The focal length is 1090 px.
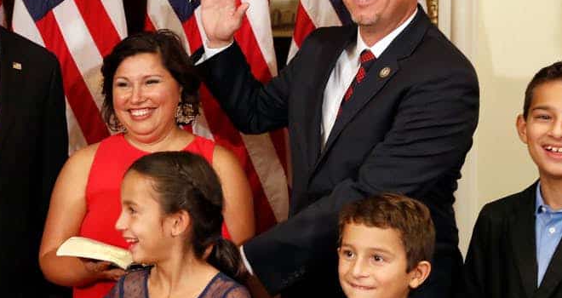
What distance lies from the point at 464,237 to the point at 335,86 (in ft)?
3.45

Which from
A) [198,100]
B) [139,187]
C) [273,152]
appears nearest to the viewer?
[139,187]

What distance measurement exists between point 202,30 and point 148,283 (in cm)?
130

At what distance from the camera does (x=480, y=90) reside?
383cm

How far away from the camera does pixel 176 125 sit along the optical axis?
3.25 metres

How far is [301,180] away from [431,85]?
1.45ft

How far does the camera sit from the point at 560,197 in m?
2.80

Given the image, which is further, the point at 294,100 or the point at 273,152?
the point at 273,152

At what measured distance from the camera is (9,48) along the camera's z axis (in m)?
3.14

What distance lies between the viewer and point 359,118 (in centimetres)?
292

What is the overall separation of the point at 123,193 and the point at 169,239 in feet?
0.53

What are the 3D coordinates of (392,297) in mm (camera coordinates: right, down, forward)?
(257, 342, 2547)

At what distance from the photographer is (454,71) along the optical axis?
2.91 meters

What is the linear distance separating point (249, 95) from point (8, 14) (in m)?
1.21

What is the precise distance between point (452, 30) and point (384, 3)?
889 mm

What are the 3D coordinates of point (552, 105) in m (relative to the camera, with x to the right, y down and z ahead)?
(0.68, -0.11, 2.80)

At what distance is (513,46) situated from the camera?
3783mm

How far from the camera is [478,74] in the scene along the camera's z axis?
3.81 m

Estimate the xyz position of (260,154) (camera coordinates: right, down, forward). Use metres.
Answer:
(-0.07, 0.02, 3.86)

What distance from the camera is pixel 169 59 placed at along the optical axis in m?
3.14

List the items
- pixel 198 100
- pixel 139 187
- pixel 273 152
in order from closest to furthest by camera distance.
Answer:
pixel 139 187 < pixel 198 100 < pixel 273 152

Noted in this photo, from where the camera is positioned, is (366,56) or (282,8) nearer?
(366,56)

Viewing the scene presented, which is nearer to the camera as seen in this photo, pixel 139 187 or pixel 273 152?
pixel 139 187
